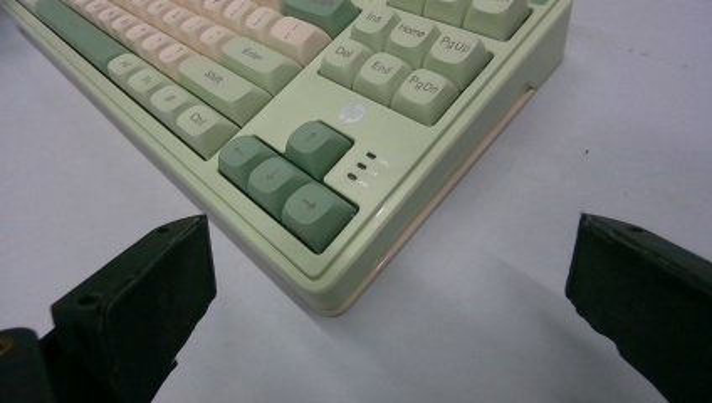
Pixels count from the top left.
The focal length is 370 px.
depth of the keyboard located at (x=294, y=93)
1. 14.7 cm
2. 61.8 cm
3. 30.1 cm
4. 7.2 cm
1. 14.7 cm

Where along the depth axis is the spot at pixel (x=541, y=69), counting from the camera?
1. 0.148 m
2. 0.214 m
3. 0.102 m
1. 0.148 m

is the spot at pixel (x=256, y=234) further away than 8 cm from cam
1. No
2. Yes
2. Yes

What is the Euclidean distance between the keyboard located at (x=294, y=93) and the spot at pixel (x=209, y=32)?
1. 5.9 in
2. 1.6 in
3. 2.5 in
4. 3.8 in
3. 2.5 in

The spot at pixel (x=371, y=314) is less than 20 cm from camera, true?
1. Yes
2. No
1. Yes

